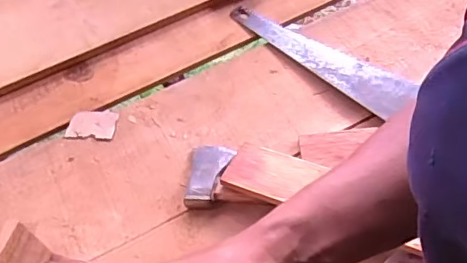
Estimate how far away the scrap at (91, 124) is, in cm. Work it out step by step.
Edge pixels: (69, 123), (116, 126)
True size ~ 6.5 cm
Size in the image = sqrt((116 - 69)**2 + (126 - 123)**2) = 47 px
Focal length ~ 520 px
Depth = focal length * true size / size in the image = 520 * 6.5 / 47 = 71.9 cm
